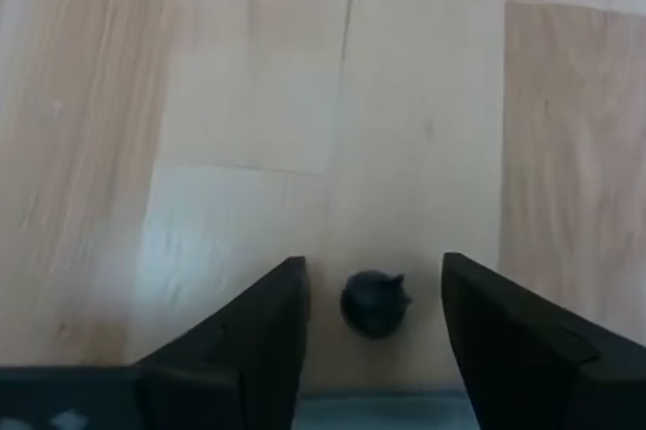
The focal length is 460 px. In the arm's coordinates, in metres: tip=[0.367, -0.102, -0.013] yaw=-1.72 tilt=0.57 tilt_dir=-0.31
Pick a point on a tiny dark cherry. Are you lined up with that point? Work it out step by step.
Tiny dark cherry: pixel (374, 303)
Spot straight below the gripper: (371, 275)
Gap right in the picture ≈ 0.000 m
Gap up in the picture ≈ -0.006 m
Picture right, in the arm's axes = (cos(yaw), sin(yaw)) = (cos(-1.72), sin(-1.72)) = (-0.149, -0.989)
Picture up, in the arm's axes = (-sin(yaw), cos(yaw)) = (0.989, -0.149)
Move = gap right * picture right + gap up * picture up = 0.000 * (-0.149, -0.989) + (-0.006) * (0.989, -0.149) = (-0.006, 0.001) m
Target = tip + move = (0.367, -0.102) + (-0.006, 0.001) = (0.361, -0.101) m
Distance to move = sqrt((-0.006)^2 + 0.001^2) = 0.006 m
Lined up (within 0.02 m)? 0.006 < 0.02, so yes
